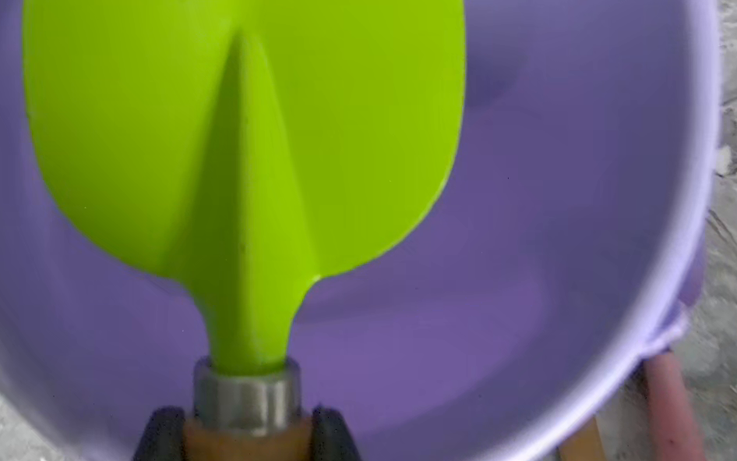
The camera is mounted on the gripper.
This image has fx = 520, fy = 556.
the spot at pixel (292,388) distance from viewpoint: 3.4in.
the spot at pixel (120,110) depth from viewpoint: 3.2in.
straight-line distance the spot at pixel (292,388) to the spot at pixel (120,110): 2.0in.
